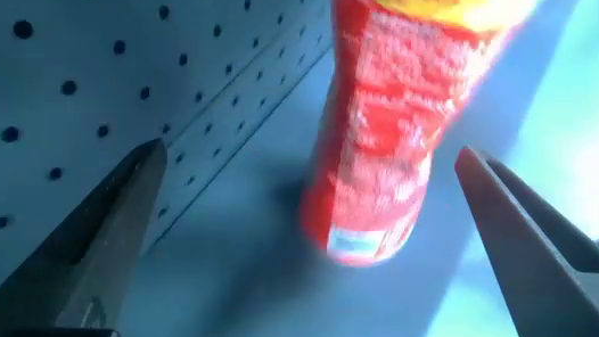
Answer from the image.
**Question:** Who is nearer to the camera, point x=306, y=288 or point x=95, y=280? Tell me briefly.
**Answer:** Point x=95, y=280, it seems.

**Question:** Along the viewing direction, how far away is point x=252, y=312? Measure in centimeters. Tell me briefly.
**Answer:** 19.5 centimetres from the camera.

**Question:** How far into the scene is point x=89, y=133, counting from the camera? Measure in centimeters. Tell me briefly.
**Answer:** Roughly 14.5 centimetres from the viewpoint.

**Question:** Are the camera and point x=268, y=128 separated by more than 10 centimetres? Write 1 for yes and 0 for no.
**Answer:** 1

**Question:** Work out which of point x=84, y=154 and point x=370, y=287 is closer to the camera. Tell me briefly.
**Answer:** Pretty sure it's point x=84, y=154.

